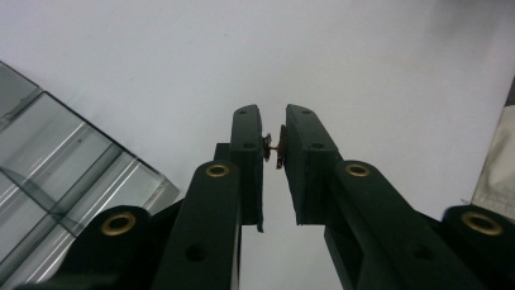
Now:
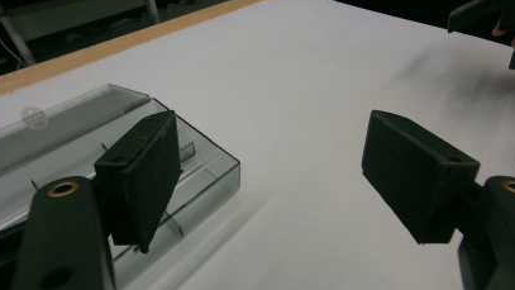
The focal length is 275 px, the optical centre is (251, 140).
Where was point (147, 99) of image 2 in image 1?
[35, 94]
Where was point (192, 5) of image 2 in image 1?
out of view
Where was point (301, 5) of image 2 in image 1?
out of view
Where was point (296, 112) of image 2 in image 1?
[244, 61]
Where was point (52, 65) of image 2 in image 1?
out of view
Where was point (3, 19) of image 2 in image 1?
out of view
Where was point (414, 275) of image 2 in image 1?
hidden
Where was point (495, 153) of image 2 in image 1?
[480, 87]
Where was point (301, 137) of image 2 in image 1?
[252, 99]
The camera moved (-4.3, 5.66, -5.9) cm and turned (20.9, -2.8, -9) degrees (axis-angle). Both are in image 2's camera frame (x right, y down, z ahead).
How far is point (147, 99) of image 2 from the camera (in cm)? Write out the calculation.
Same point in image 1: (35, 94)
Lens distortion: small
With the camera's turn undone = (35, 94) rotated by (-20.9, 2.8, 9) degrees = (60, 164)
Shift in x = 60 - 147 = -87 px
Pixels from centre = 60 - 251 = -191 px
Depth = (focal length * move right - pixels from centre * move ahead) / shift = (275 * (-4.3) - (-191) * (-5.9)) / (-87) = (-1182.5 - 1126.9) / (-87) = -2309.4 / (-87) = 26.5 cm
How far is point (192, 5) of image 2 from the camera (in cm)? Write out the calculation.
Same point in image 1: out of view, so can't triangulate
Estimated depth ≈ 236.0 cm
